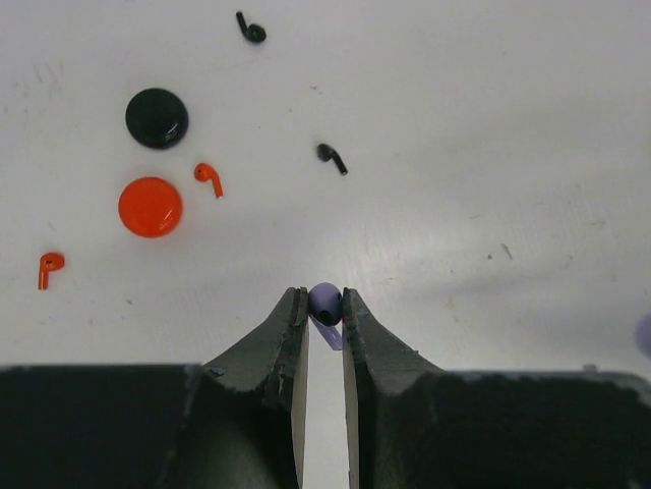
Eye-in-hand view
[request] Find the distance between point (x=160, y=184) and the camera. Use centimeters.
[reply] 31.4
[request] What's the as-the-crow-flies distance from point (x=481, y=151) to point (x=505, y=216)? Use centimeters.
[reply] 6.0
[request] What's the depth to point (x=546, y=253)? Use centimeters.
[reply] 34.2
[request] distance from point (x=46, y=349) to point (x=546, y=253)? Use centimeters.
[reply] 42.7
